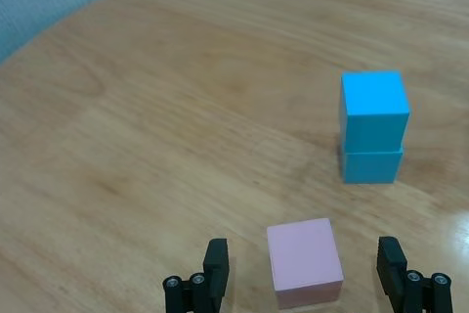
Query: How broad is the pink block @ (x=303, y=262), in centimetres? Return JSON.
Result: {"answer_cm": 2.9}
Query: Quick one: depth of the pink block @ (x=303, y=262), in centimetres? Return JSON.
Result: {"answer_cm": 16.7}
